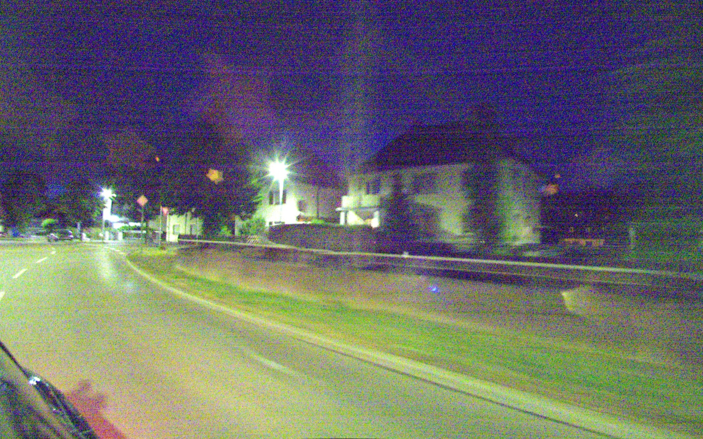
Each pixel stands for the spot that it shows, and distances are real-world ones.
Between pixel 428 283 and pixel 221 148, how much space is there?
577 inches

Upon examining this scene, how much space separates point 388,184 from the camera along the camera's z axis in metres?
27.3

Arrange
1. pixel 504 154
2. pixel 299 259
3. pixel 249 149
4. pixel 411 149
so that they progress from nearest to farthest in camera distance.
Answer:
1. pixel 299 259
2. pixel 504 154
3. pixel 249 149
4. pixel 411 149

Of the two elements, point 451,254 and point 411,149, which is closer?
point 451,254

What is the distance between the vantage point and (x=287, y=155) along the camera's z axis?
134 feet

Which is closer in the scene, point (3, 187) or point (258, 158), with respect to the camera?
point (258, 158)

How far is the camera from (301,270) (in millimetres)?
7120

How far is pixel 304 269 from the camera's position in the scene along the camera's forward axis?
7.04 meters

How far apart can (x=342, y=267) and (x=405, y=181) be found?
67.1ft

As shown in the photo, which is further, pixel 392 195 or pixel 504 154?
pixel 392 195

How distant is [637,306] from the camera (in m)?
10.6

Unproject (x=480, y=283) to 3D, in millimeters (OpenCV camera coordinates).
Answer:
(4918, 2304, 13309)

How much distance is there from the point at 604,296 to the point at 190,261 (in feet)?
40.6

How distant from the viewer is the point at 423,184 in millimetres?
25571

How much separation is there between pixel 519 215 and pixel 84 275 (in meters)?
15.0

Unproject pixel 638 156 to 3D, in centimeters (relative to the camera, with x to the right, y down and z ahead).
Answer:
(350, -72, 438)

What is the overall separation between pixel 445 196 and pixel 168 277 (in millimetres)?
18336

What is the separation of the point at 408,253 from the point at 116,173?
1216 inches

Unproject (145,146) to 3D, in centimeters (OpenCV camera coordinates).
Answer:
(-1892, -662, 3446)

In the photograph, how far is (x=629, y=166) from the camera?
446 centimetres

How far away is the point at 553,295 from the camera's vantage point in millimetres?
11879

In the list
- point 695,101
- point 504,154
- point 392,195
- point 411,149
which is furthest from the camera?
point 411,149

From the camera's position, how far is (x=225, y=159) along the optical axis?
19.3m
